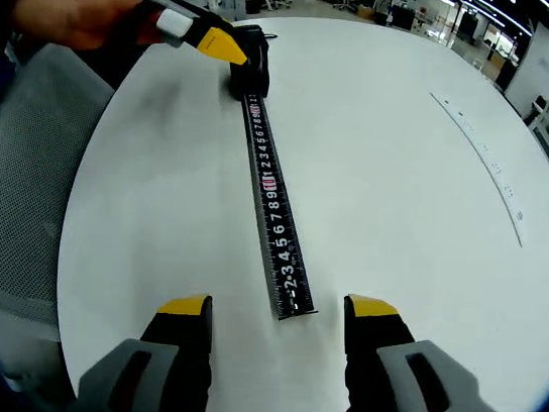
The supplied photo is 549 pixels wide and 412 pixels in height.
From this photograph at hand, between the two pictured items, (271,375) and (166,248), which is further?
(166,248)

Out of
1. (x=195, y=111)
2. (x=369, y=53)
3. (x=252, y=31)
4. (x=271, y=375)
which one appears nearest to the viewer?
(x=271, y=375)

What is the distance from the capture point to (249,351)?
0.13 m

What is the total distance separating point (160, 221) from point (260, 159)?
104 millimetres

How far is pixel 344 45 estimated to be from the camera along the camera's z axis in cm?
33.5

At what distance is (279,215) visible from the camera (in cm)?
15.4

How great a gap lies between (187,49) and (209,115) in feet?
0.92

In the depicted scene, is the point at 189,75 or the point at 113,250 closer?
the point at 113,250

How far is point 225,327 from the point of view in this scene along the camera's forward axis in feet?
0.44

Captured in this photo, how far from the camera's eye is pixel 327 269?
152 mm

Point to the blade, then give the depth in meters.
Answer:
(269, 193), 0.164 meters

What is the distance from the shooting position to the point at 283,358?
0.404 feet

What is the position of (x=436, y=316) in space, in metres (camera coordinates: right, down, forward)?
(0.139, 0.097, 0.127)

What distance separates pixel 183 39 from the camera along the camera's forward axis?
0.15 meters

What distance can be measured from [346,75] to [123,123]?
0.34 metres

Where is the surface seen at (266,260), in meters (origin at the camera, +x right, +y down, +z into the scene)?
(-0.005, 0.039, 0.150)

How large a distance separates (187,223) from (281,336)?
0.12 m

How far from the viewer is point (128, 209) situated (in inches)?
6.87
